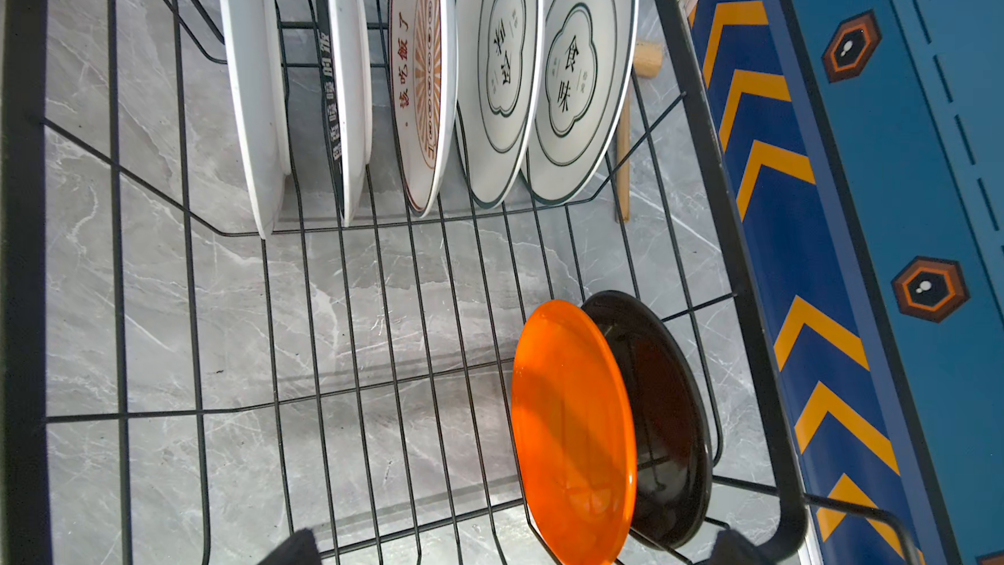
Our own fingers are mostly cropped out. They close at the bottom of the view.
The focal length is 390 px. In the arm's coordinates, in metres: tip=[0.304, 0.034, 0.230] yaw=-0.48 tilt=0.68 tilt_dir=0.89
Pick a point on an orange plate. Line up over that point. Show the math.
Orange plate: pixel (570, 436)
Spot straight below the gripper: (472, 455)
Error right in the picture ≈ 0.059 m
Error up in the picture ≈ 0.017 m
Picture right, in the arm's axes = (cos(yaw), sin(yaw)) = (cos(-0.48), sin(-0.48)) = (0.887, -0.462)
Picture up, in the arm's axes = (-sin(yaw), cos(yaw)) = (0.462, 0.887)
Move = error right × picture right + error up × picture up = 0.059 × (0.887, -0.462) + 0.017 × (0.462, 0.887) = (0.060, -0.012) m
Target = tip + move = (0.304, 0.034) + (0.060, -0.012) = (0.364, 0.022) m
Distance to move = √(0.060² + (-0.012)²) = 0.061 m
Already lined up (within 0.02 m)? 0.061 ≥ 0.02, so no
